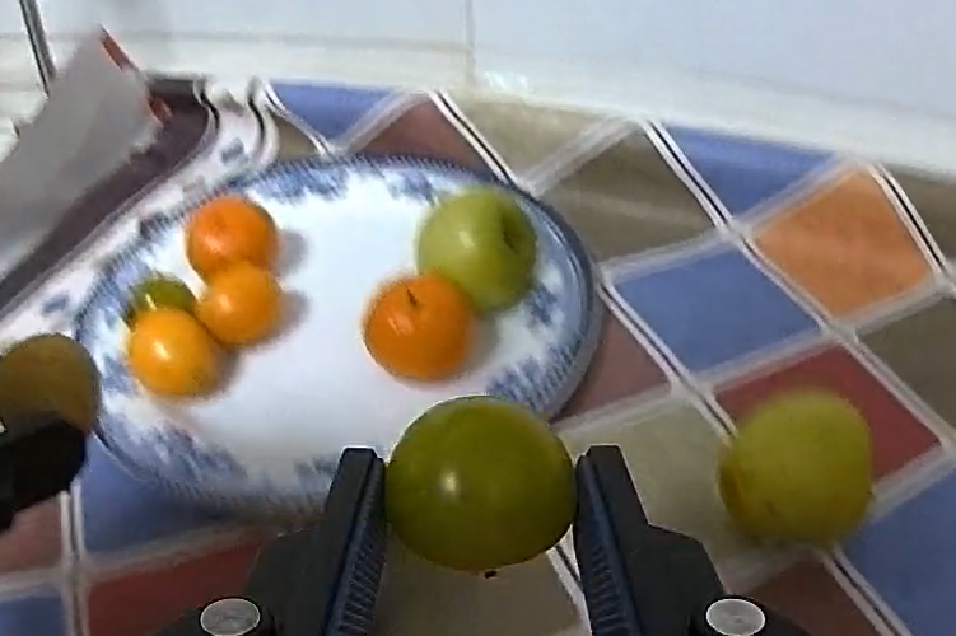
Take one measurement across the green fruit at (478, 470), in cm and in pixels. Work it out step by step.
True span: about 2.7 cm
Edge pixels: (474, 397), (484, 570)
Span in the image = sqrt((484 - 474)^2 + (570 - 397)^2) = 173 px
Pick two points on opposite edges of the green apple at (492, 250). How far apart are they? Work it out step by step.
True span: about 4.7 cm
Edge pixels: (431, 209), (531, 276)
Span in the image = sqrt((531 - 431)^2 + (276 - 209)^2) = 120 px
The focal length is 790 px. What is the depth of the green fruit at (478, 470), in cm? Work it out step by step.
Distance from the camera = focal length * true span / span in the image = 790 * 2.7 / 173 = 12.3 cm
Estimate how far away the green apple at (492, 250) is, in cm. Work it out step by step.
Distance from the camera = focal length * true span / span in the image = 790 * 4.7 / 120 = 30.9 cm
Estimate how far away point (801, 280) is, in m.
0.33
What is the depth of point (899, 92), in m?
0.34
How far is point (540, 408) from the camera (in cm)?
26.3
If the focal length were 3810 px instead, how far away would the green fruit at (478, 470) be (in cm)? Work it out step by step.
Distance from the camera = focal length * true span / span in the image = 3810 * 2.7 / 173 = 59.5 cm
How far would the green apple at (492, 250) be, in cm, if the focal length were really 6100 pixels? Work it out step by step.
Distance from the camera = focal length * true span / span in the image = 6100 * 4.7 / 120 = 238.9 cm
